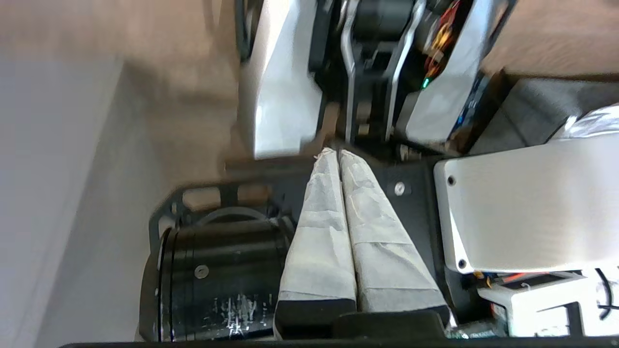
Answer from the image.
Prompt: The spot at <226, 63> — depth? [centimetres]
Response: ~85.5 cm

Prompt: I'm checking: the spot at <15, 31> further than 30 cm from the camera?
Response: yes

Prompt: From this vantage point, how far off is the spot at <181, 21>? [centimetres]
Response: ~75.1 cm

Prompt: Tell me which of the spot at <266, 50> and the spot at <485, 113> sits nearer to the lens.
Response: the spot at <266, 50>

